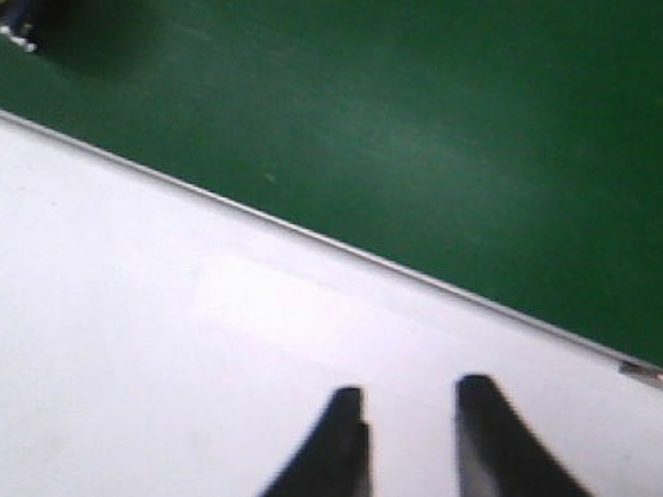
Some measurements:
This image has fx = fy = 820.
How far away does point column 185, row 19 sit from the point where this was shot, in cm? 28.5 centimeters
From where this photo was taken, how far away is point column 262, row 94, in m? 0.279 meters
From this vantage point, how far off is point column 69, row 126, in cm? 28.7 centimeters
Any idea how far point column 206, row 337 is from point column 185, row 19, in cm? 13.0 centimeters
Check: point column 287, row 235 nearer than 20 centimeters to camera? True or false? false
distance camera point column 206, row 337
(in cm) 34.6 centimeters
